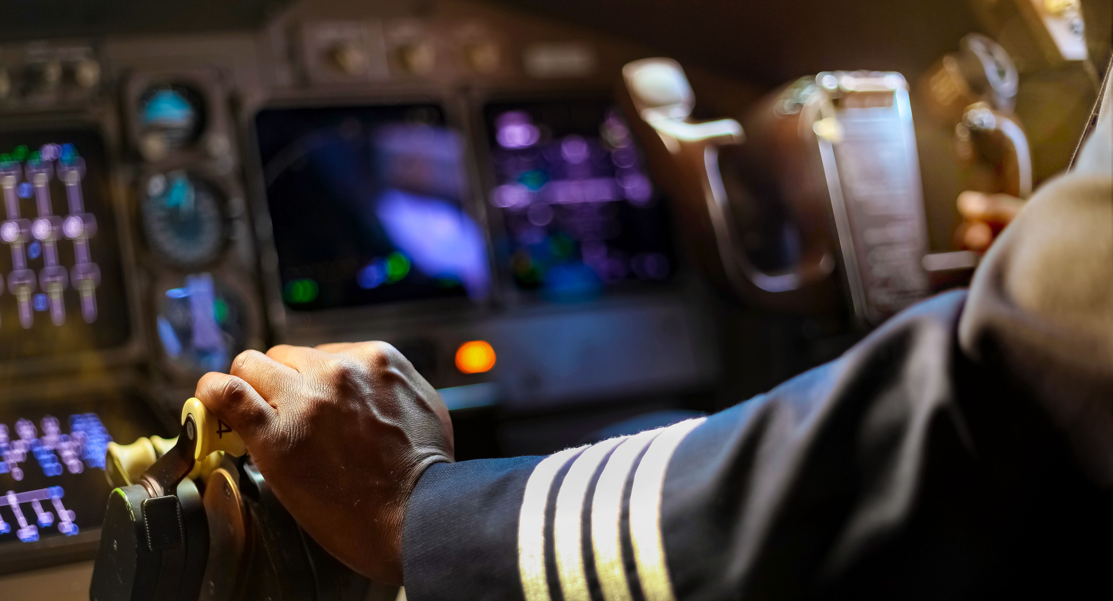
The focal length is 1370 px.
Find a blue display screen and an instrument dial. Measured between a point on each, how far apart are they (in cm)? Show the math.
Blue display screen: at (368, 205), depth ≈ 107.0 cm
Instrument dial: at (183, 219), depth ≈ 100.6 cm
Difference across the image ≈ 12.8 cm
Depth difference = 107.0 - 100.6 = 6.4 cm
Total distance = √(difference across the image² + depth difference²) = √(12.8² + 6.4²) = 14.3 cm
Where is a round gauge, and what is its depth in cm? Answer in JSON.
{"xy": [201, 323], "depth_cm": 100.0}
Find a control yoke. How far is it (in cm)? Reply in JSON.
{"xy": [709, 187], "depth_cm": 104.0}
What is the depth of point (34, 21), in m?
0.968
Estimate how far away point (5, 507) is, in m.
0.898
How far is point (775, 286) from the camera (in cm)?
105.2
